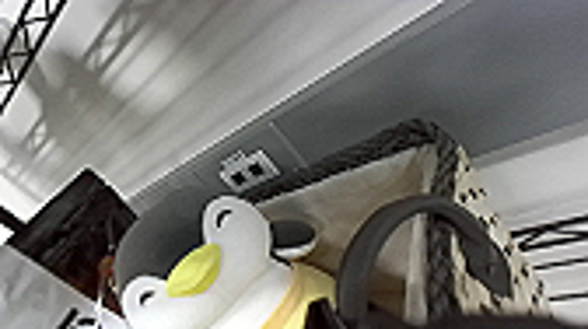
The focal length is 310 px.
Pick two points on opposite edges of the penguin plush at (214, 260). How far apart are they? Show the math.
Real size ≈ 11.9 cm
Endpoints: (117, 260), (288, 260)
Apparent size = 288 - 117 = 171 px
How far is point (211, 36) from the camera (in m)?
0.312
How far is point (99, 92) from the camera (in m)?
0.404
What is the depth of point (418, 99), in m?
0.262
